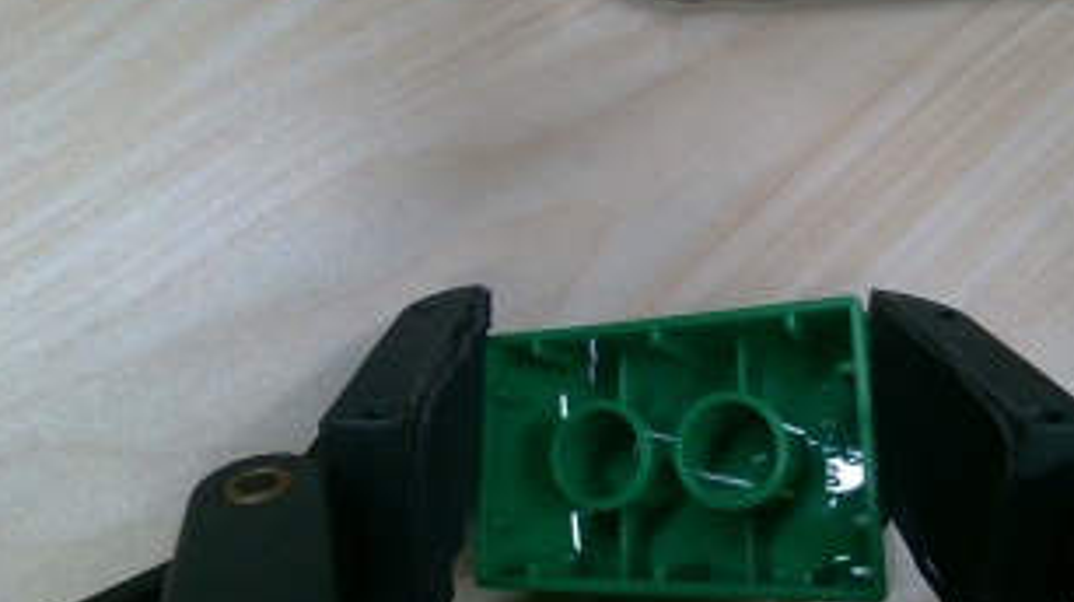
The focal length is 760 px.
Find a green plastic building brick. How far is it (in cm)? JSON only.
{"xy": [722, 379], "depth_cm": 8.6}
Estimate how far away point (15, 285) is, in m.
0.11
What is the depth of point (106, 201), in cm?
11.0
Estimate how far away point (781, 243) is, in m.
0.12
